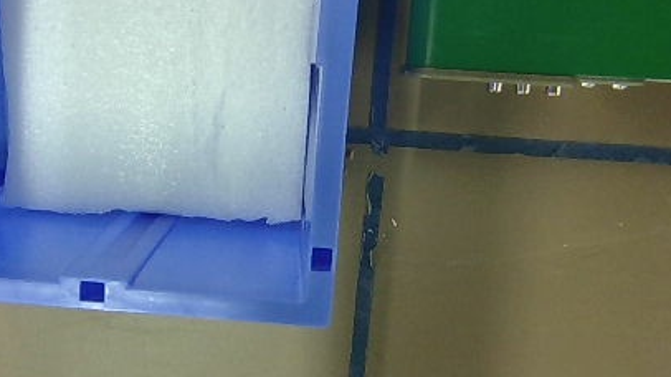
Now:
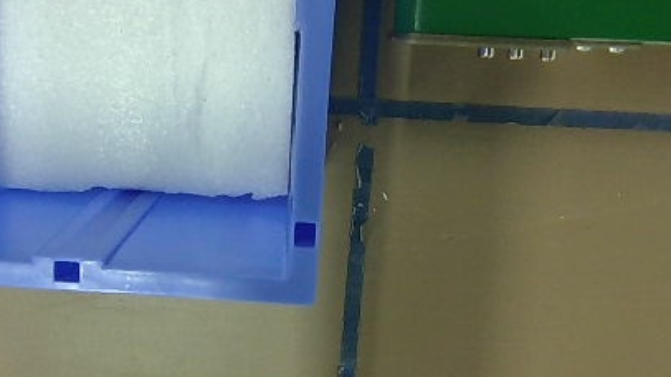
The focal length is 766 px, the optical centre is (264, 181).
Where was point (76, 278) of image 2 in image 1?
[101, 298]
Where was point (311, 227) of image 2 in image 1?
[328, 252]
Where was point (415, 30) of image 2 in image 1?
[427, 64]
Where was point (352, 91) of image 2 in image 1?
[364, 121]
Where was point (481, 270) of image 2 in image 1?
[487, 296]
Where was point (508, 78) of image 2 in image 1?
[515, 111]
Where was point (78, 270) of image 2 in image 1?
[103, 290]
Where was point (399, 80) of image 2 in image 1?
[409, 111]
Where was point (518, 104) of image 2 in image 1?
[523, 136]
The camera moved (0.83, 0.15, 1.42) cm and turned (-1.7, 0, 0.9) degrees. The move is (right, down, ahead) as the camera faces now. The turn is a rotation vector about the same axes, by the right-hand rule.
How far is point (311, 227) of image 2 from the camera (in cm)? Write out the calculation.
Same point in image 1: (328, 252)
Lens distortion: small
Corrected for the turn = (328, 252) rotated by (1.7, 0, -0.9) degrees = (329, 228)
Disparity in x = 329 − 311 = 18 px
Pixels from centre = 329 − 264 = 65 px
Depth = (focal length × move right − pixels from centre × move ahead) / disparity = (766 × 0.83 − 65 × 1.42) / 18 = (635.78 − 92.3) / 18 = 543.48 / 18 = 30.2 cm
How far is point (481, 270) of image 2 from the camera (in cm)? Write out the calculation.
Same point in image 1: (487, 296)
Lens distortion: small
Corrected for the turn = (487, 296) rotated by (1.7, 0, -0.9) degrees = (488, 269)
Disparity in x = 488 − 481 = 7 px, too small to triangulate
Depth by eye ≈ 44.5 cm
